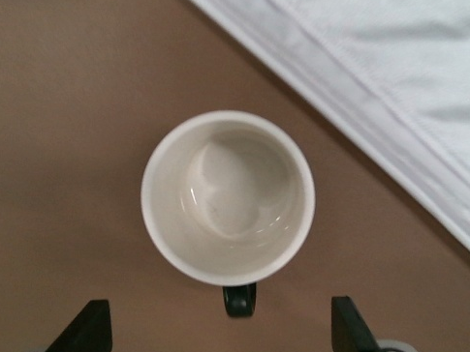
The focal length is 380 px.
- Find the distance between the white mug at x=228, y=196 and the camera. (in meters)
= 0.275
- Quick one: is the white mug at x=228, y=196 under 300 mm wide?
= Yes.
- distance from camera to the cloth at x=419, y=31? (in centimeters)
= 27.1
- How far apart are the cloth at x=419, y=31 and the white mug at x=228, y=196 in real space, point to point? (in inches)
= 7.3
